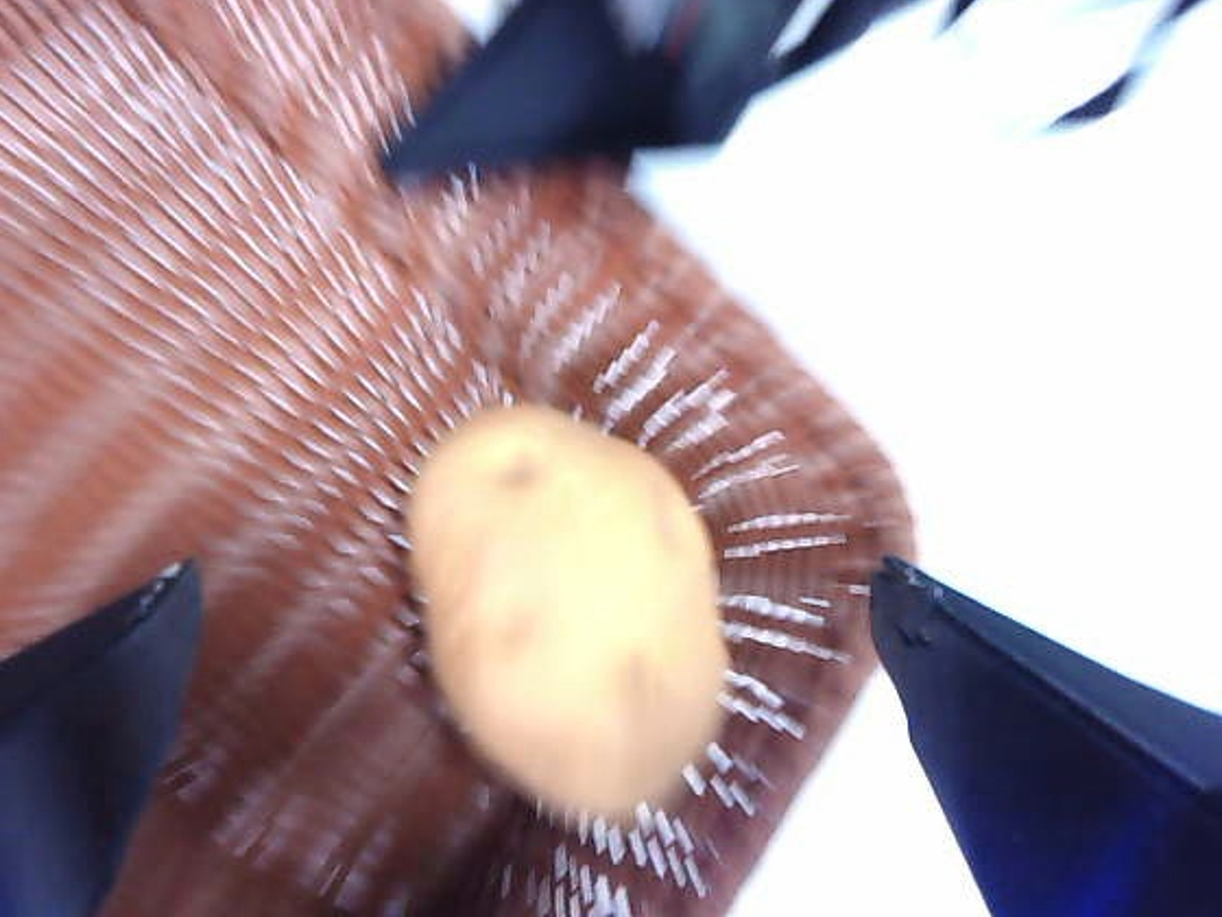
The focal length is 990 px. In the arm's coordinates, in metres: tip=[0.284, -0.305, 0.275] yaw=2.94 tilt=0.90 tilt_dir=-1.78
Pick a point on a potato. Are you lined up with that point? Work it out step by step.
Potato: pixel (564, 577)
Spot straight below the gripper: (541, 714)
Gap right in the image ≈ 0.005 m
Gap up in the image ≈ 0.025 m
Image right, in the arm's axes = (cos(yaw), sin(yaw)) = (cos(2.94), sin(2.94)) = (-0.980, 0.200)
Image up, in the arm's axes = (-sin(yaw), cos(yaw)) = (-0.200, -0.980)
Move = gap right × image right + gap up × image up = 0.005 × (-0.980, 0.200) + 0.025 × (-0.200, -0.980) = (-0.010, -0.024) m
Target = tip + move = (0.284, -0.305) + (-0.010, -0.024) = (0.274, -0.329) m
Distance to move = √((-0.010)² + (-0.024)²) = 0.026 m
Lined up (within 0.02 m)? 0.026 ≥ 0.02, so no
